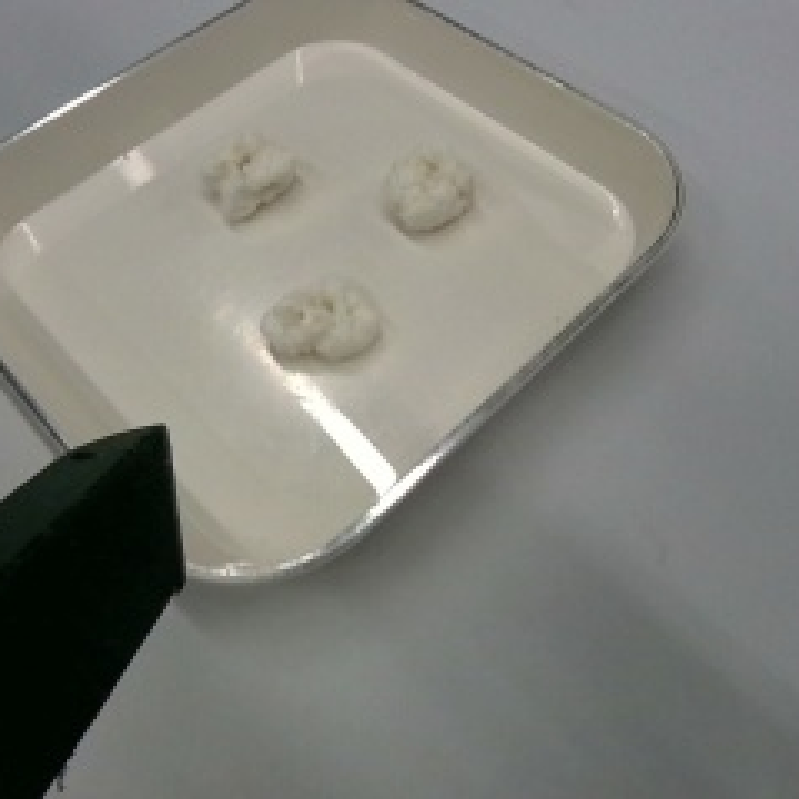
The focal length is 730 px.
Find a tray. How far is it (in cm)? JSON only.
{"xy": [111, 291], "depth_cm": 18.5}
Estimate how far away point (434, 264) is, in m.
0.183
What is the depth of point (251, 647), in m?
0.141
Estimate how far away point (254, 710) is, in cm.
13.5
